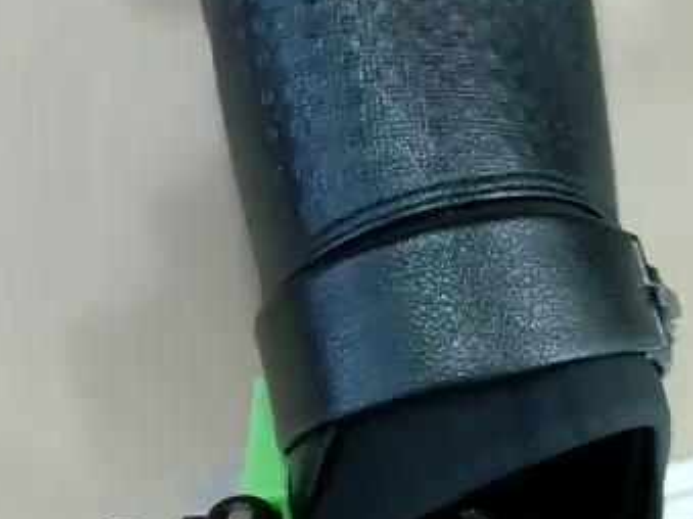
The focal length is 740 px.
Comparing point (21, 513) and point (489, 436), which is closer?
point (489, 436)

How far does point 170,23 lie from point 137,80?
0.018 metres

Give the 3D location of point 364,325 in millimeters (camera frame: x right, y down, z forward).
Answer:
(2, 9, 95)

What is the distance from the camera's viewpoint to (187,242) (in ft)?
0.685

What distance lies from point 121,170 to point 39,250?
0.035m

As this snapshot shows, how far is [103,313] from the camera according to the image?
0.212m

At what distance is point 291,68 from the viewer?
10.5 centimetres

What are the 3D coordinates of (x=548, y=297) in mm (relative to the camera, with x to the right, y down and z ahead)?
(26, 5, 93)

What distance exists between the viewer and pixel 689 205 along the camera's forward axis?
0.748 ft

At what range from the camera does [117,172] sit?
19.9 cm

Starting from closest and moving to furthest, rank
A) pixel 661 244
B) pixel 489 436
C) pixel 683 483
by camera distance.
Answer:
pixel 489 436, pixel 661 244, pixel 683 483

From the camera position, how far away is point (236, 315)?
21.8cm

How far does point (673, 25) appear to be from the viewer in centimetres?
20.8

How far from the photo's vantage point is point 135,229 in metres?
0.206

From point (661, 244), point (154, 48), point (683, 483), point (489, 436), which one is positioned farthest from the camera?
point (683, 483)

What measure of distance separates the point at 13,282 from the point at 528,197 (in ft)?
0.537

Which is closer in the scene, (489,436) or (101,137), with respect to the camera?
(489,436)

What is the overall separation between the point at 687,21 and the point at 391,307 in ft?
0.564

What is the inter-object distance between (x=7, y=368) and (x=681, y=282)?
0.730ft

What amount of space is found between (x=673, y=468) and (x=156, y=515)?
1.134ft

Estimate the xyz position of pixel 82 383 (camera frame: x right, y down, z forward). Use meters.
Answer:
(-0.081, 0.039, 0.218)

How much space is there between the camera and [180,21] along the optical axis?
0.618 feet

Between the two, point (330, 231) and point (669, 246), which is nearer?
point (330, 231)
